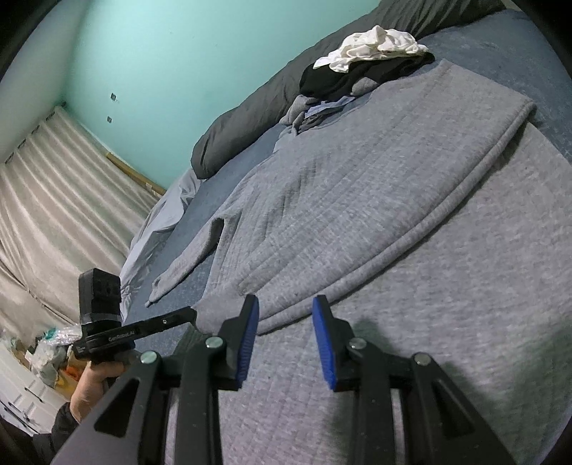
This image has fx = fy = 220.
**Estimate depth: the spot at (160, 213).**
1.348 meters

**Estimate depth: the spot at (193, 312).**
0.241 meters

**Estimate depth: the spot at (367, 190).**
0.192 meters

